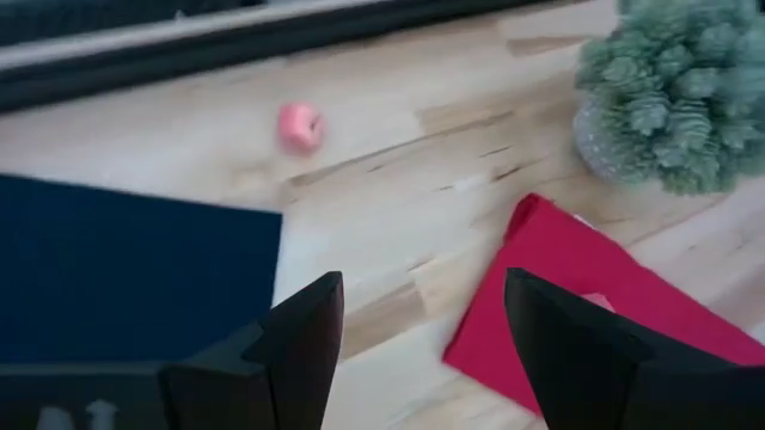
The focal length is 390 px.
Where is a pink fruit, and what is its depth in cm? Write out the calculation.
Pixel: (300, 126)
Opposite edges: (277, 129), (323, 129)
Apparent size = 323 - 277 = 46 px
Real size ~ 3.1 cm
Distance from the camera = focal length * real size / apparent size = 390 * 3.1 / 46 = 26.3 cm
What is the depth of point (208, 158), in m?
0.272
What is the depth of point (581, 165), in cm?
34.7
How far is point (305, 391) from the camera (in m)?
0.073
